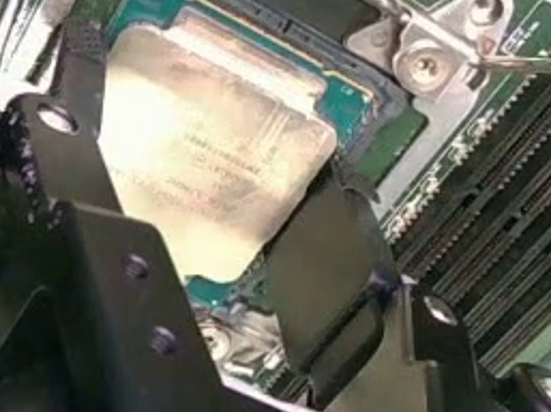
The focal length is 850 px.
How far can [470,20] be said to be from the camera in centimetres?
14.8

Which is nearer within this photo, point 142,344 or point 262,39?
point 142,344

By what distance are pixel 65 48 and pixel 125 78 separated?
12 mm

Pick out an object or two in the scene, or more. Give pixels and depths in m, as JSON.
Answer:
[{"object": "cpu", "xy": [206, 149], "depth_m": 0.144}]

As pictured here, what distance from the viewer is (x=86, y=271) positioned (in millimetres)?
80

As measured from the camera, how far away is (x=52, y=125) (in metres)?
0.106

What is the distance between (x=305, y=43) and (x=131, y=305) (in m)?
0.077

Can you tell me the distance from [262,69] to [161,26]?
0.018 meters

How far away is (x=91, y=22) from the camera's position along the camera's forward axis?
0.453 ft

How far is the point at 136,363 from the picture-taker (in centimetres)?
7.3

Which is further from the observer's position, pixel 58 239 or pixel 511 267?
pixel 511 267

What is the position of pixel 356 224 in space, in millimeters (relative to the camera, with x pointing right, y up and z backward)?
(12, -3, -138)

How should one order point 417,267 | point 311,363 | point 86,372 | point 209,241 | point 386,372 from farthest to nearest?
1. point 417,267
2. point 209,241
3. point 311,363
4. point 386,372
5. point 86,372

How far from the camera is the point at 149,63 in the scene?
0.135 m

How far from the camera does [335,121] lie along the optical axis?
15.2cm

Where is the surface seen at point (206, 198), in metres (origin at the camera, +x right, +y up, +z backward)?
(-0.012, 0.001, -0.149)

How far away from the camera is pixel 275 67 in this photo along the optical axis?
14.3cm

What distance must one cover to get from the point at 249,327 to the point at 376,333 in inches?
2.25
